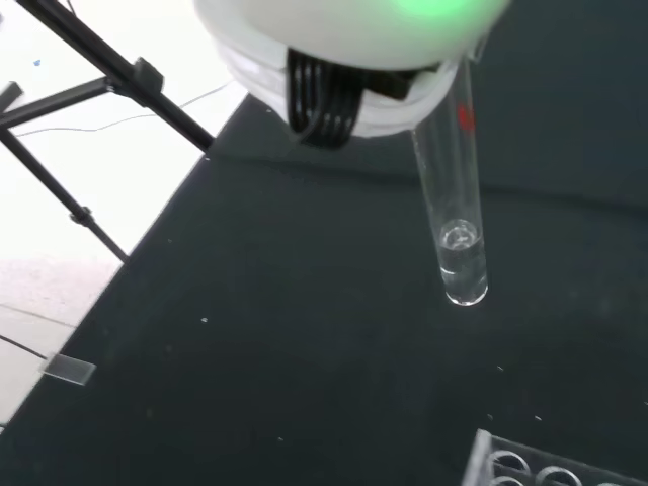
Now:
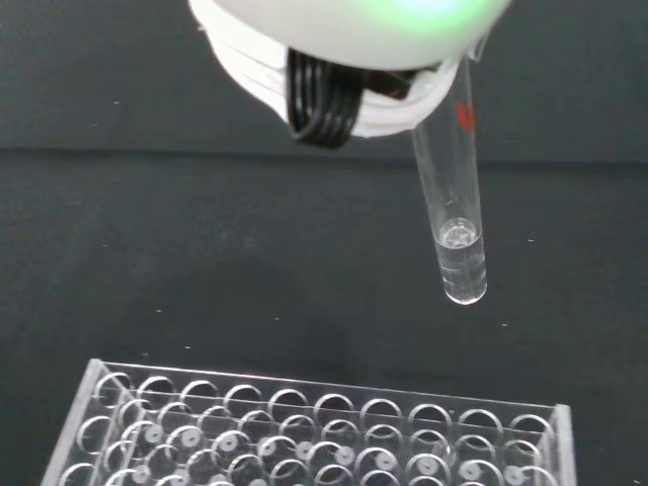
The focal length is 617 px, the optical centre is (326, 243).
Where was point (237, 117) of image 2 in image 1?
[579, 156]
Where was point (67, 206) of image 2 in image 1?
[394, 236]
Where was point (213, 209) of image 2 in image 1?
[558, 260]
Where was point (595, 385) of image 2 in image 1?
out of view
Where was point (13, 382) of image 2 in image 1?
[351, 419]
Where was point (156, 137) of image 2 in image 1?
[484, 170]
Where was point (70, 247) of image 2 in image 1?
[400, 281]
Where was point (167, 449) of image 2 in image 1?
out of view
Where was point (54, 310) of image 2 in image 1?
[388, 347]
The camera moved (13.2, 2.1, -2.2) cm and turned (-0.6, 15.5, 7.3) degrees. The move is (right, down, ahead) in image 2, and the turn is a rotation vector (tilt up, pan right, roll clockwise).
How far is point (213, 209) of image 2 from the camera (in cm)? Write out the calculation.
Match in image 1: (558, 260)
Lens distortion: small
Corrected for the turn = (558, 260) rotated by (0.6, -15.5, -7.3) degrees = (381, 235)
Disparity in x = 381 − 213 = 168 px
Pixels from centre = 381 − 326 = 55 px
Depth = (focal length × move right − pixels from centre × move ahead) ÷ disparity = (617 × 13.2 − 55 × (-2.2)) ÷ 168 = (8144.4 − (-121)) ÷ 168 = 8265.4 ÷ 168 = 49.2 cm
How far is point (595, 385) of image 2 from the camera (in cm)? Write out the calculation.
Match in image 1: out of view, so can't triangulate
Depth ≈ 38.2 cm
